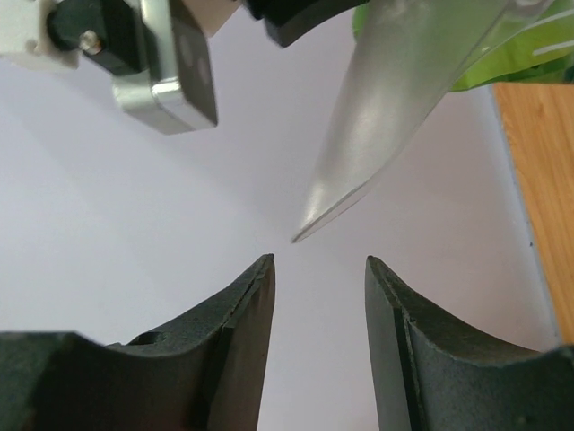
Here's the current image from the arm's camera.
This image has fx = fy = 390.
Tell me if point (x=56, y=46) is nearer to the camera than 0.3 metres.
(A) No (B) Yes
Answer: (B)
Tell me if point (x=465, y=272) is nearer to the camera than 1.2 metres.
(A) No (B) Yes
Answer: (B)
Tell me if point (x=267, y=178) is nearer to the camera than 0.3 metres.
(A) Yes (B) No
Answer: (B)
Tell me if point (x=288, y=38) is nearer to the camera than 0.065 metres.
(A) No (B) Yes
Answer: (A)
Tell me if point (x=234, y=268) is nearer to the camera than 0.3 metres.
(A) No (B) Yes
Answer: (A)
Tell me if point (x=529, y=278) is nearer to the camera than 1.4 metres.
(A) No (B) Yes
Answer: (B)
